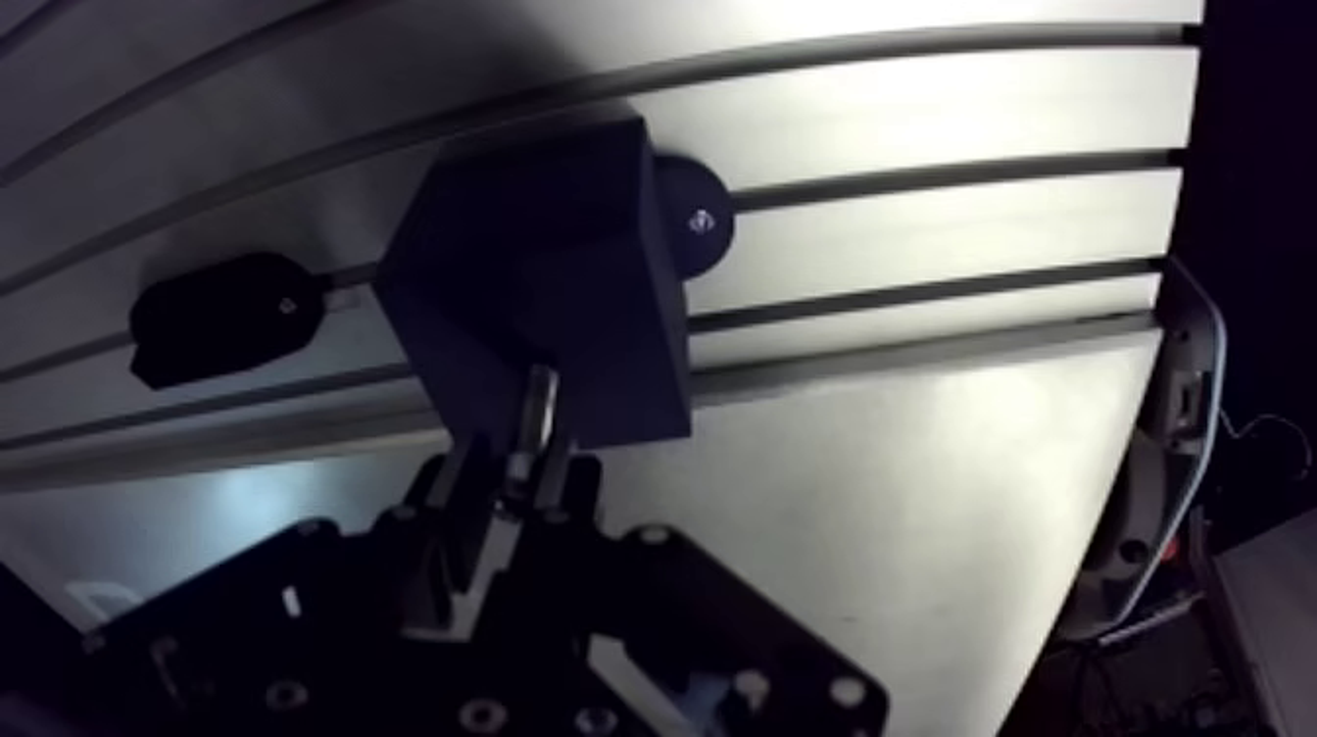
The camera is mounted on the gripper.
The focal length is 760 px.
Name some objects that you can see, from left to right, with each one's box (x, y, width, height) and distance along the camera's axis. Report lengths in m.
- dark blue box: [374, 120, 316, 331]; 0.191 m
- dark blue rounded bracket: [655, 155, 80, 125]; 0.237 m

